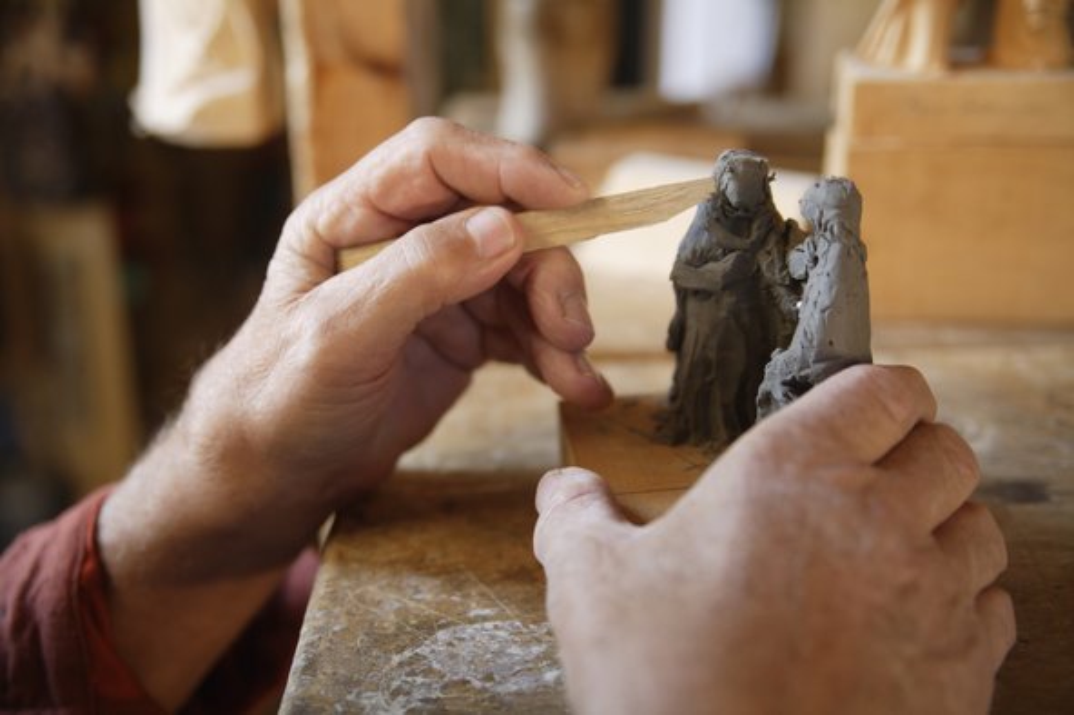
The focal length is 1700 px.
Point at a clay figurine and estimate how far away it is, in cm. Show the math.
Location: (726, 305)
Opposite edges: (704, 443), (751, 153)
Apparent size = √((751 − 704)² + (443 − 153)²) = 294 px
Physical size ≈ 10.3 cm
Depth = focal length × physical size ÷ apparent size = 1700 × 10.3 ÷ 294 = 59.6 cm
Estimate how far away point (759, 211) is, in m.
0.584
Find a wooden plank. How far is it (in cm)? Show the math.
Location: (632, 454)
Opposite edges: (559, 409), (686, 489)
Apparent size = √((686 − 559)² + (489 − 409)²) = 150 px
Physical size ≈ 5.2 cm
Depth = focal length × physical size ÷ apparent size = 1700 × 5.2 ÷ 150 = 58.9 cm
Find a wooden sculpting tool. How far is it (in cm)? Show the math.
Location: (585, 216)
Opposite edges: (338, 260), (712, 191)
Apparent size = √((712 − 338)² + (260 − 191)²) = 380 px
Physical size ≈ 13.2 cm
Depth = focal length × physical size ÷ apparent size = 1700 × 13.2 ÷ 380 = 59.1 cm
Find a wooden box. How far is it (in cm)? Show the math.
Location: (962, 191)
Opposite edges: (851, 57), (1038, 323)
Apparent size = √((1038 − 851)² + (323 − 57)²) = 325 px
Physical size ≈ 15.2 cm
Depth = focal length × physical size ÷ apparent size = 1700 × 15.2 ÷ 325 = 79.5 cm
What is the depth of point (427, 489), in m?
0.644
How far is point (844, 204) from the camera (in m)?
0.541
